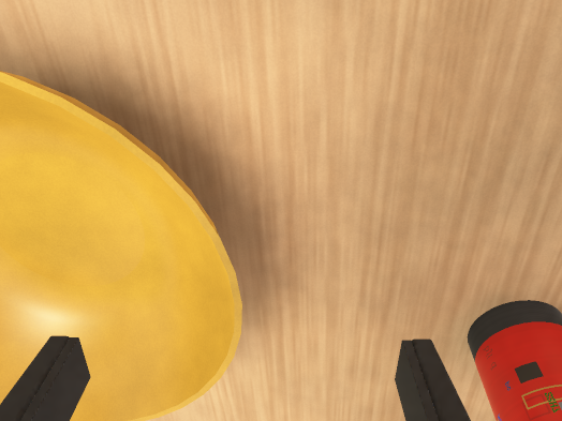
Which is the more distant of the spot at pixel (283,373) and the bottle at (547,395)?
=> the spot at pixel (283,373)
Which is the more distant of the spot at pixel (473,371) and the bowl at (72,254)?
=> the spot at pixel (473,371)
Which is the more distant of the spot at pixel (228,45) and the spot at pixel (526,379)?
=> the spot at pixel (526,379)
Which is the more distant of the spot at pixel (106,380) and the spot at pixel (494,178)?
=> the spot at pixel (106,380)
